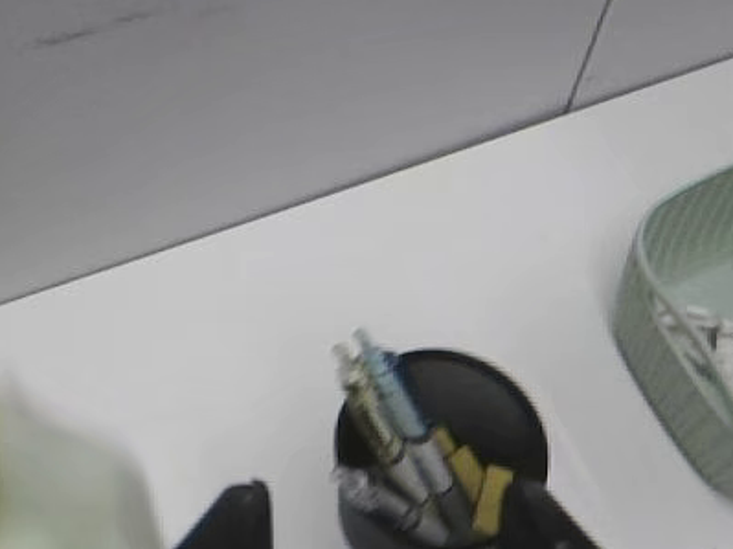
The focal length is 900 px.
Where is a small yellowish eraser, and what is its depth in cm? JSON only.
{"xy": [463, 463], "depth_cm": 39.1}
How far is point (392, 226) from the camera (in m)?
0.498
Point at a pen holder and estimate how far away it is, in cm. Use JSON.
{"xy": [460, 393], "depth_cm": 37.0}
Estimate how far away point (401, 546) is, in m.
0.332
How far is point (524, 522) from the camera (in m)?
0.104
